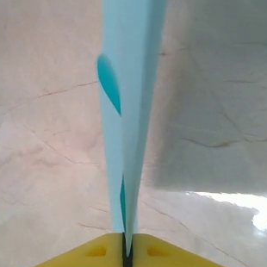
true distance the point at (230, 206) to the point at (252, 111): 5.1 cm
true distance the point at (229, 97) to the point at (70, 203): 15.0 cm
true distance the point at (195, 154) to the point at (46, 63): 11.9 cm
